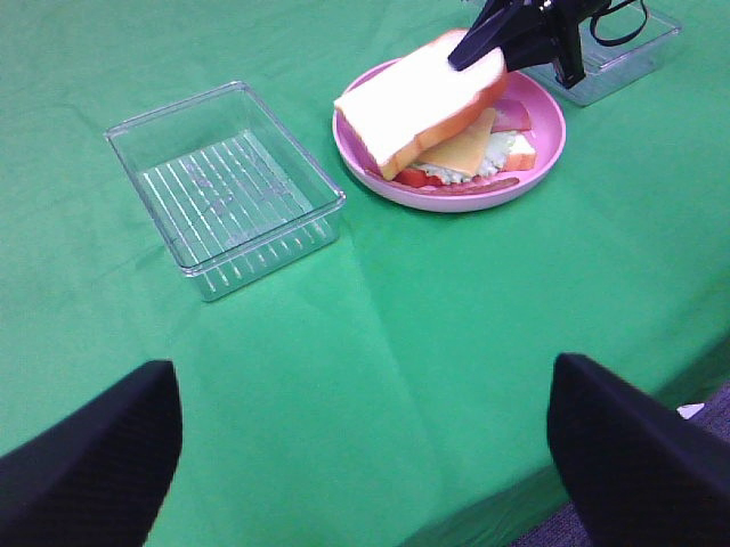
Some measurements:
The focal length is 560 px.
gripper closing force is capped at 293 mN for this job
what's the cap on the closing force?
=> 293 mN
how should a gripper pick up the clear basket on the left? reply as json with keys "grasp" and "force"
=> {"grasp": "pinch one side wall at the rim", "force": "gentle"}
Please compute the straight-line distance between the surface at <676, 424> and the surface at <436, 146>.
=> 0.418 meters
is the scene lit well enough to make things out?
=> yes, bright and clear
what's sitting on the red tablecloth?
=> the cloth is green, with clear baskets and a dish of food on it
